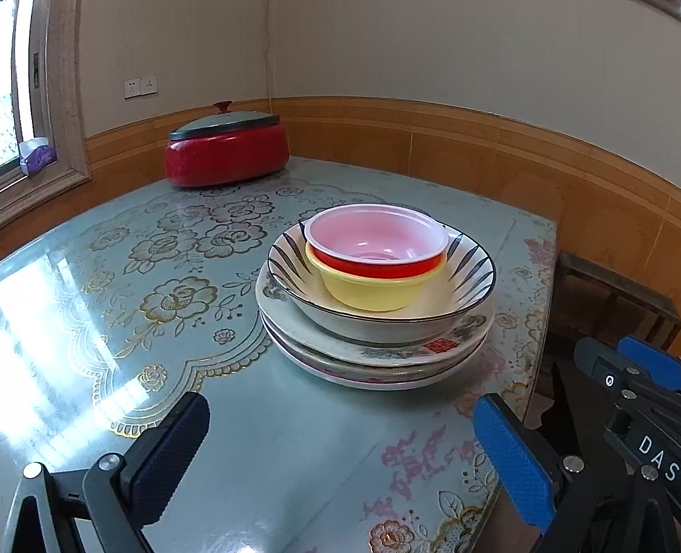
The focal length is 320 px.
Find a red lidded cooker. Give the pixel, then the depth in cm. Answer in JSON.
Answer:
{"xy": [227, 149], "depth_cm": 63.7}

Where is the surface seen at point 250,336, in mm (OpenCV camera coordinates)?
(-83, 55, 280)

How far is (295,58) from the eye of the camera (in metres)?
1.477

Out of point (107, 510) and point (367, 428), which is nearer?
point (107, 510)

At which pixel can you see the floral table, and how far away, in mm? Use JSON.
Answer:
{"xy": [84, 302], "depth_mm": 316}

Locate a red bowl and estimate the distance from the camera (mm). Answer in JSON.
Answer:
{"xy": [376, 237], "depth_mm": 303}

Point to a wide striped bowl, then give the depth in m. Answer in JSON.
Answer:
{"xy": [470, 271], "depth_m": 0.262}

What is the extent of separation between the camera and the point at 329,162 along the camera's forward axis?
0.865 m

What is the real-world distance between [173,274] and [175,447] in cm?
33.8

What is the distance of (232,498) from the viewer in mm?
154

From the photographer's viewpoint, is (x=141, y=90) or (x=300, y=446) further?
(x=141, y=90)

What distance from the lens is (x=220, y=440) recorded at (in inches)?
7.45

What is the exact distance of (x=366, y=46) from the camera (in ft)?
4.069

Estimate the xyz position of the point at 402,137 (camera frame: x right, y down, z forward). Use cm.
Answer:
(29.2, -66.6, 139.3)

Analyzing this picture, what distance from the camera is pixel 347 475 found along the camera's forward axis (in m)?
0.173

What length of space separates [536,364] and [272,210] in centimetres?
46.7

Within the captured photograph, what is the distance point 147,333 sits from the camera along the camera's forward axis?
276 mm

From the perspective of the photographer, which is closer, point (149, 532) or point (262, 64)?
point (149, 532)

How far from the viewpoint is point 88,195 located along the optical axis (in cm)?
104.0

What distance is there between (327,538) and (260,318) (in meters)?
0.210

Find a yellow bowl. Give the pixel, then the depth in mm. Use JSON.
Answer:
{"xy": [373, 296], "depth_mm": 237}

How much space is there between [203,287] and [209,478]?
226mm
